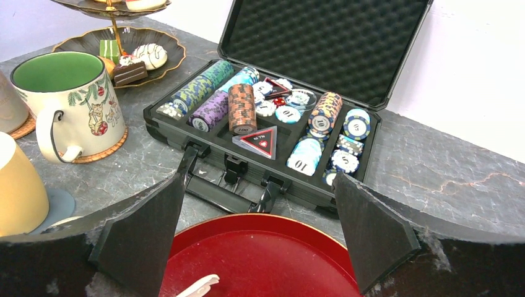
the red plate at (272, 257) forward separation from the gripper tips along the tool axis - 18 millimeters.
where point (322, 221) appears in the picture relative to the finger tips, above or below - Below.
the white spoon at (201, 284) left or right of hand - Left.
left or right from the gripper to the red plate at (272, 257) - Right.
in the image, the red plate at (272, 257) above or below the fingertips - Below.
